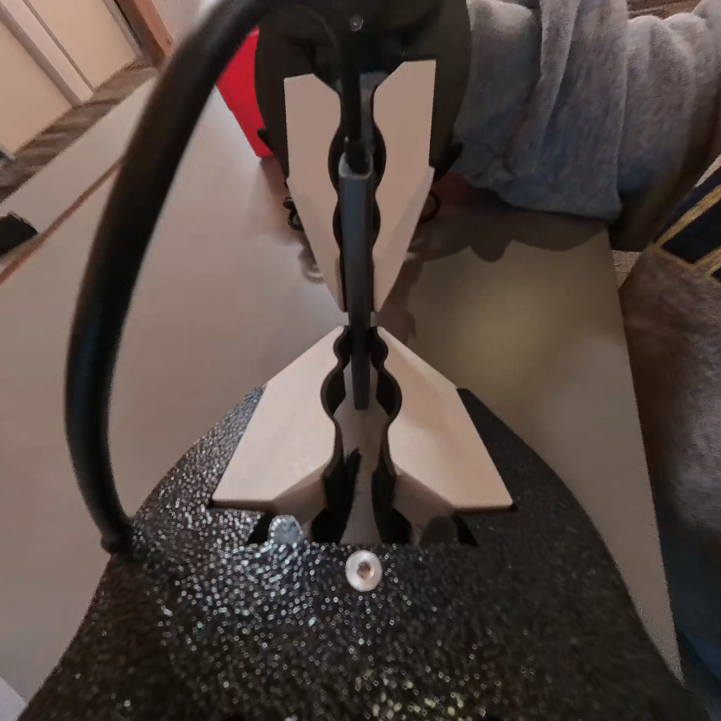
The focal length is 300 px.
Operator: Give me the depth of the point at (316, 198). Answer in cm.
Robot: Roughly 13 cm.
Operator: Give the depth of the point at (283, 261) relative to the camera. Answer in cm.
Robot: Roughly 27 cm.
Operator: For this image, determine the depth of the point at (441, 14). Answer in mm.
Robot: Roughly 121 mm.
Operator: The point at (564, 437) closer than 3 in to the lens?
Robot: No.
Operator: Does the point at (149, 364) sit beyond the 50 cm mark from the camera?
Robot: No.
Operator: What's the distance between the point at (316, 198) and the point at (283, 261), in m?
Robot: Roughly 0.14 m.
